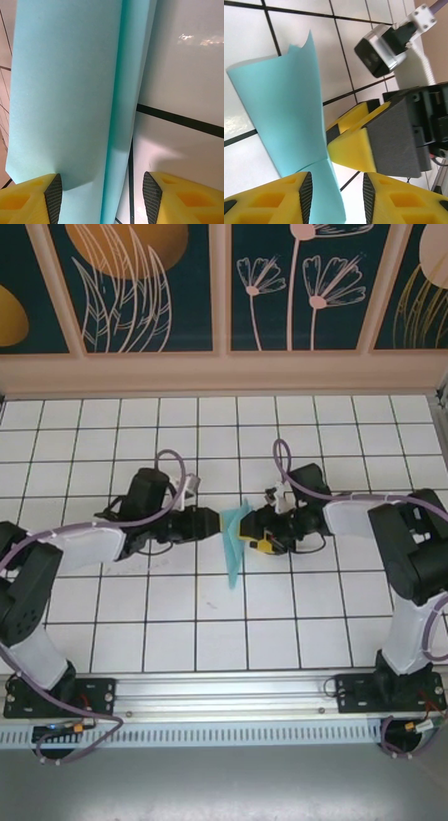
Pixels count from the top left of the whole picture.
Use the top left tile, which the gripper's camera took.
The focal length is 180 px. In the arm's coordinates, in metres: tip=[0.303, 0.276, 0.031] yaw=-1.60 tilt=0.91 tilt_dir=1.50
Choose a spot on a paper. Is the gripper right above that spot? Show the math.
Paper: pixel (66, 93)
Going straight down, the gripper lands at: (120, 171)
Gap right in the image ≈ -0.017 m
Gap up in the image ≈ 0.044 m
Image right, in the arm's axes = (cos(yaw), sin(yaw)) = (cos(-1.60), sin(-1.60)) = (-0.029, -1.000)
Image up, in the arm's axes = (-sin(yaw), cos(yaw)) = (1.000, -0.029)
Move = gap right × image right + gap up × image up = -0.017 × (-0.029, -1.000) + 0.044 × (1.000, -0.029) = (0.044, 0.016) m
Goal = tip + move = (0.303, 0.276) + (0.044, 0.016) = (0.347, 0.292) m
Distance to move = √(0.044² + 0.016²) = 0.047 m
Lined up (within 0.02 m)? 0.047 ≥ 0.02, so no
